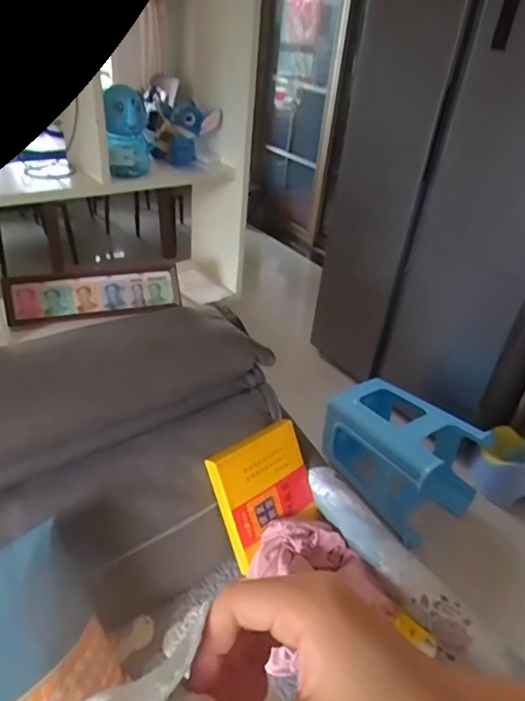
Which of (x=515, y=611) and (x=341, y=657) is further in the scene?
(x=515, y=611)

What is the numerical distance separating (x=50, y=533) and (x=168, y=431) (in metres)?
0.300

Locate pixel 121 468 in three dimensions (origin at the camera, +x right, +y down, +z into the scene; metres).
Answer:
(-0.270, 0.226, 0.956)

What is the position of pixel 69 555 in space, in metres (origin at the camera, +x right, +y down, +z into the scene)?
(-0.353, 0.375, 0.918)

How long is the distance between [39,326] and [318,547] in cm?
79.0

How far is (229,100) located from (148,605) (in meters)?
1.162

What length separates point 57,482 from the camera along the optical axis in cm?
89.8

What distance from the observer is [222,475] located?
1028 millimetres

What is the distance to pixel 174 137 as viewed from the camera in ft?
3.999

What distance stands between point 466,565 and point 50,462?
5.579 feet

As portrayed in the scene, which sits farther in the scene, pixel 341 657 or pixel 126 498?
pixel 126 498

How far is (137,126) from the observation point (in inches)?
41.43

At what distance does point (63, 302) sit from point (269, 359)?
1.641 feet

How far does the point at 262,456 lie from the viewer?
1090mm

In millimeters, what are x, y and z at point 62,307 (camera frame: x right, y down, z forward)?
(-467, -101, 1170)

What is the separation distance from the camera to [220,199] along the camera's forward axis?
1364 millimetres

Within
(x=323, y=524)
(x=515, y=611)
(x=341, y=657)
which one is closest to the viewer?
(x=341, y=657)

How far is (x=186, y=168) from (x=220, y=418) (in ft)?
2.112

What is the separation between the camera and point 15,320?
44.11 inches

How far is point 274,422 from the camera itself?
1171 mm

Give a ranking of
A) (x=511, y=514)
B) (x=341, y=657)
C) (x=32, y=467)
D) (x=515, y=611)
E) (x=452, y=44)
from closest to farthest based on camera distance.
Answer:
(x=341, y=657) < (x=32, y=467) < (x=515, y=611) < (x=511, y=514) < (x=452, y=44)

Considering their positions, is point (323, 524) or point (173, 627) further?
point (323, 524)

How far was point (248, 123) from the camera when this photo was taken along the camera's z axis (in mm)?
1167
